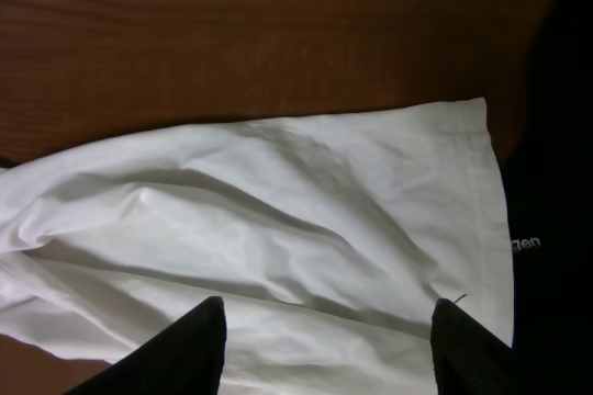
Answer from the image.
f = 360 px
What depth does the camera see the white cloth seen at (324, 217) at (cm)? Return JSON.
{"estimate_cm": 26.5}
